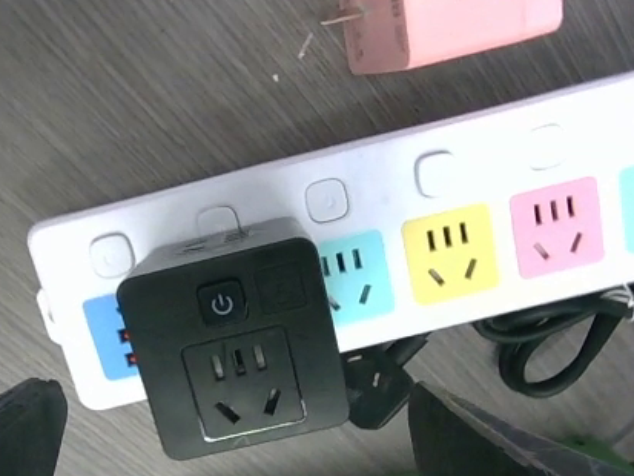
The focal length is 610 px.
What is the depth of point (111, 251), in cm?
22.5
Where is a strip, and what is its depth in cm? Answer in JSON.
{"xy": [524, 155], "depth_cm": 21.8}
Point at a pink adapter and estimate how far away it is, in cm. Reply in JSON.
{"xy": [455, 9], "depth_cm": 19.9}
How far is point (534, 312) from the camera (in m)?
0.296
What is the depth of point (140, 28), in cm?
23.5
